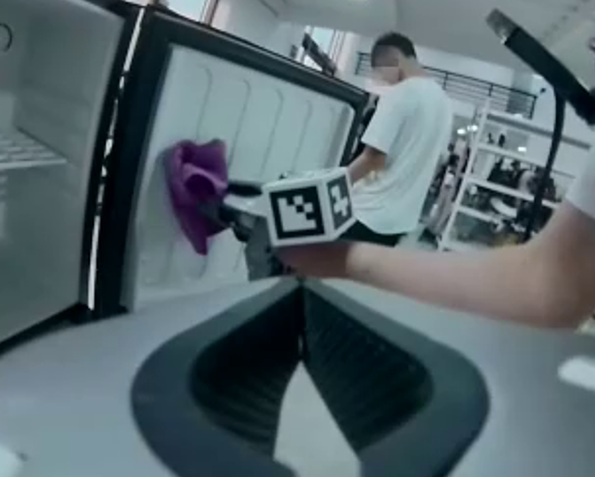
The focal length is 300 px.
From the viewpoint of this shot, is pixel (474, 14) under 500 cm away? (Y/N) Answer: Y
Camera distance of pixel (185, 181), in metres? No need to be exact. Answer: It's roughly 0.33 m from the lens.
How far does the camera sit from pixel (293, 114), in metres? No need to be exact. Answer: It's 0.42 m away.
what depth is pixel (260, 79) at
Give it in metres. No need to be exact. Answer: It's roughly 0.36 m from the lens.
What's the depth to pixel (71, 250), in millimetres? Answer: Pixel (71, 250) sits about 360 mm away.
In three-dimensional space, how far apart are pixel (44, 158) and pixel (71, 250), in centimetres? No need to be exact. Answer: approx 13 cm
